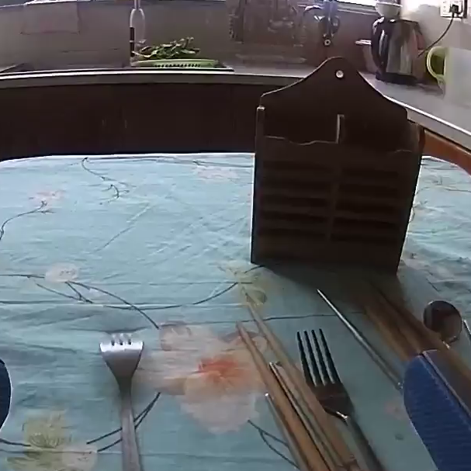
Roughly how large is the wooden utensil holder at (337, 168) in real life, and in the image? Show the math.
Actual span ≈ 19.6 cm
Opposite edges: (331, 263), (343, 59)
Span in the image = √((343 - 331)² + (263 - 59)²) = 204 px
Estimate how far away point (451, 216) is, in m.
0.566
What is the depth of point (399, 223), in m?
0.424
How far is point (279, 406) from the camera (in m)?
0.281
